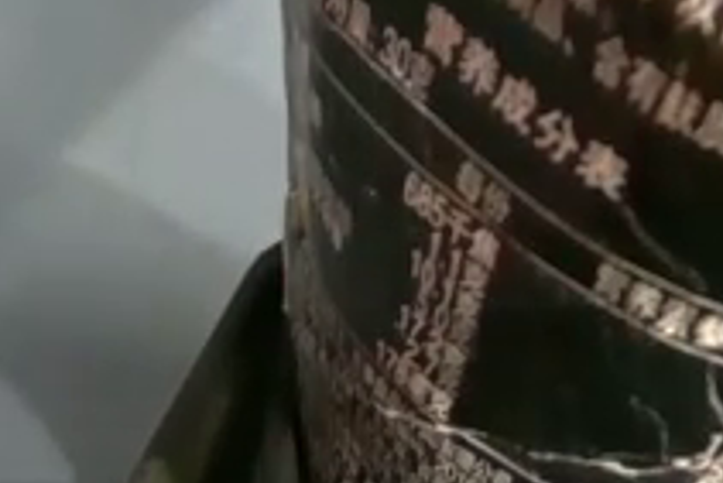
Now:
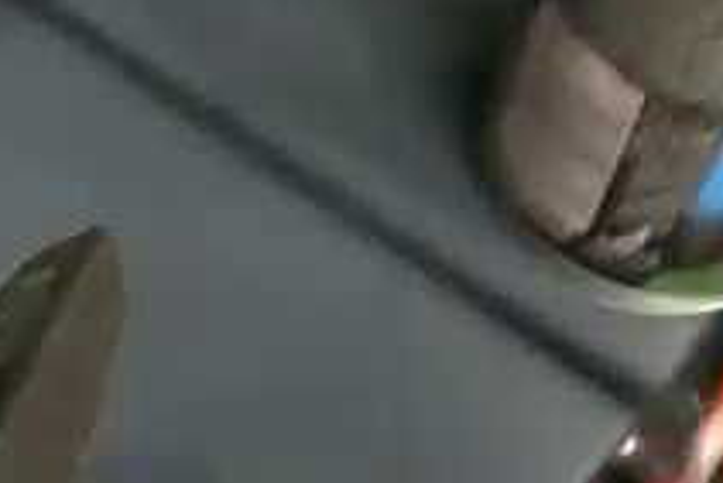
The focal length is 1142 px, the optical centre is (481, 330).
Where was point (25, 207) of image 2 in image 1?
out of view
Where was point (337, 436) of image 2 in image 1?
out of view
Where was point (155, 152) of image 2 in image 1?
out of view
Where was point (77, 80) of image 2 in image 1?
out of view
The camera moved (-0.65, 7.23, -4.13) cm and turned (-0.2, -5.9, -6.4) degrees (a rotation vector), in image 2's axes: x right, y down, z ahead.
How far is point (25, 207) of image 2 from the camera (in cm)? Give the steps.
Same point in image 1: out of view, so can't triangulate
Estimated depth ≈ 19.6 cm
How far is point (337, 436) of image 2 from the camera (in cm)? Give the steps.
Same point in image 1: out of view, so can't triangulate
Estimated depth ≈ 18.1 cm
